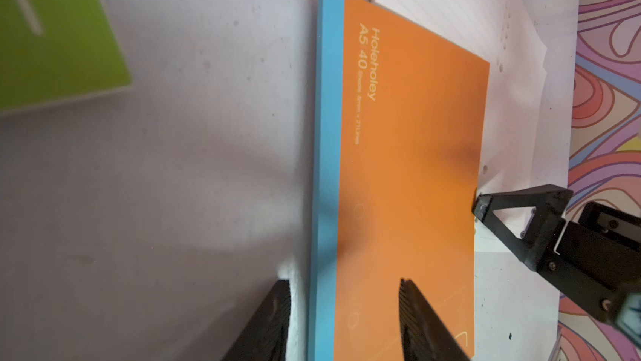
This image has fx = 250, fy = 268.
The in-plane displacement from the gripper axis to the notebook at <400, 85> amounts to 0.03m right and 0.06m up.
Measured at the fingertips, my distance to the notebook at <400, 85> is 0.09m.
